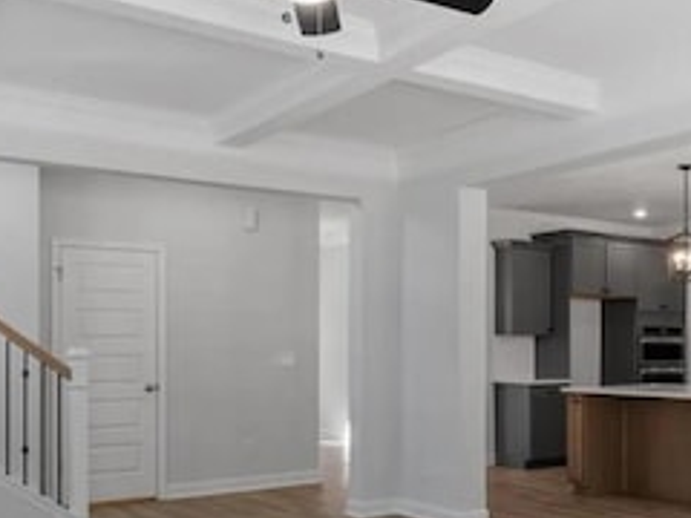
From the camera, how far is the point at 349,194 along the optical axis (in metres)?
7.23

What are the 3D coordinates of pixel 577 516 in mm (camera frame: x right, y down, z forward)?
(1736, 1945, 6440)

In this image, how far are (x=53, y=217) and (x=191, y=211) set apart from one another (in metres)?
1.10

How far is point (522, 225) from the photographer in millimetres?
9997

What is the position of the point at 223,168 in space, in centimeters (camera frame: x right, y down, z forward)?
(-78, -60, 675)

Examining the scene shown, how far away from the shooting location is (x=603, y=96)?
540 cm

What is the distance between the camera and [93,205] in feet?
27.1

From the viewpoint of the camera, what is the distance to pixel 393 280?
7.28m

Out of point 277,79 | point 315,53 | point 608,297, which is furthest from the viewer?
point 608,297

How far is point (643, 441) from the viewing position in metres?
7.02

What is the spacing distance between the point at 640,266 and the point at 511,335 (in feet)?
5.67

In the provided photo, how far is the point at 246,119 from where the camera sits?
6215 mm

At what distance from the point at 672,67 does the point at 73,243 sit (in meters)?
5.22

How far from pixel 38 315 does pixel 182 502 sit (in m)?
2.01

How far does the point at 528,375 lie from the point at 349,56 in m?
5.90

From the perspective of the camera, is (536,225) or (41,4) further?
(536,225)

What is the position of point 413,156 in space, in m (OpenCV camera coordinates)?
(0.57, -0.78, 7.21)

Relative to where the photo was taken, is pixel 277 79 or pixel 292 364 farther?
pixel 292 364

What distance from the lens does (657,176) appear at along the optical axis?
7547 millimetres

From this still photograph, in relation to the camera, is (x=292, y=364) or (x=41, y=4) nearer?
(x=41, y=4)

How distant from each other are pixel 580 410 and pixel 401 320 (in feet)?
5.82

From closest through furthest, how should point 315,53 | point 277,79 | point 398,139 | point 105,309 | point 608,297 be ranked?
1. point 315,53
2. point 277,79
3. point 398,139
4. point 105,309
5. point 608,297

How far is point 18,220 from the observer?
7.02 meters
